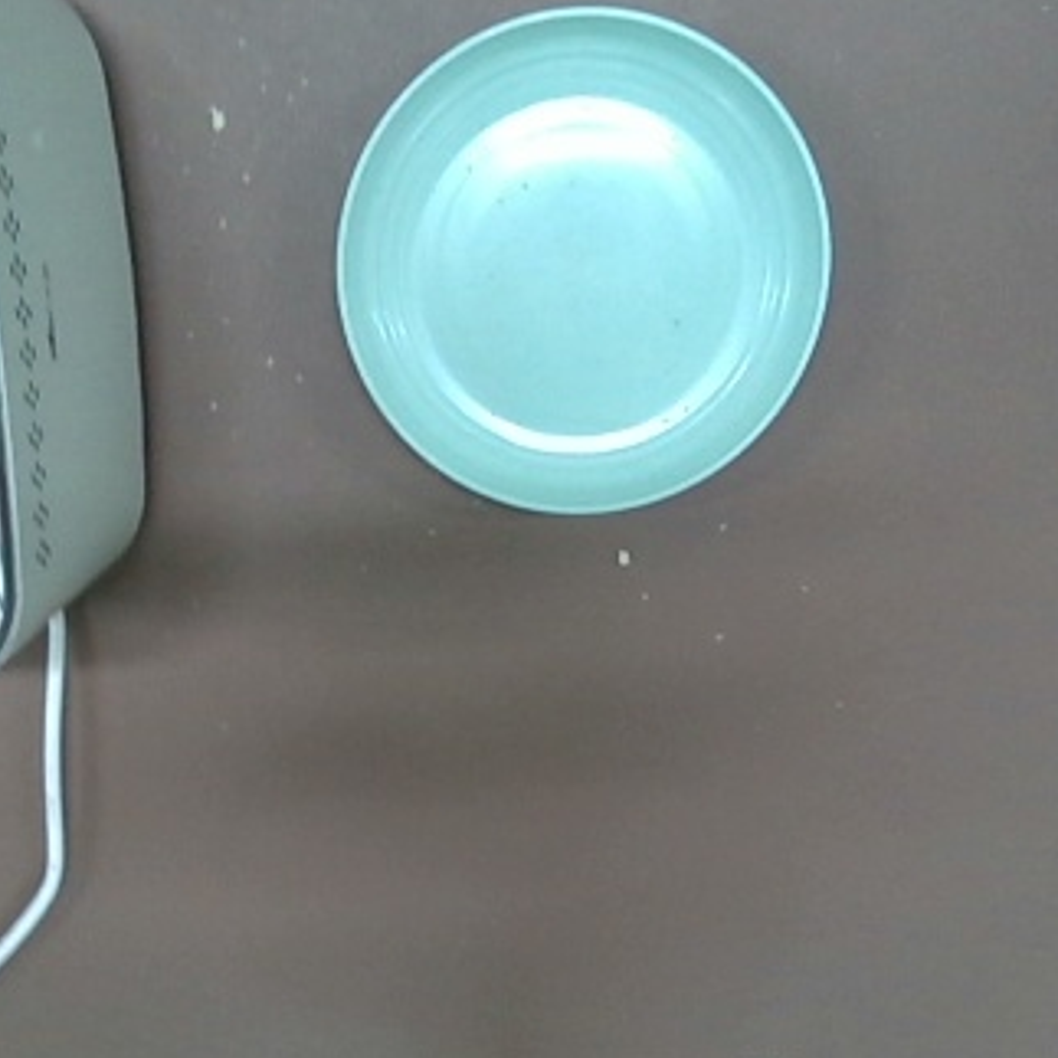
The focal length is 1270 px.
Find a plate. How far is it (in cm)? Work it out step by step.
Location: (587, 230)
Endpoints: (584, 8), (584, 512)
Span in the image = 512 − 8 = 504 px
Actual span ≈ 19.9 cm
Distance = focal length × actual span / span in the image = 1270 × 19.9 / 504 = 50.1 cm
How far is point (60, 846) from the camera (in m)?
0.617
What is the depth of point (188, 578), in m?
0.580
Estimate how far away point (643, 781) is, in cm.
60.2
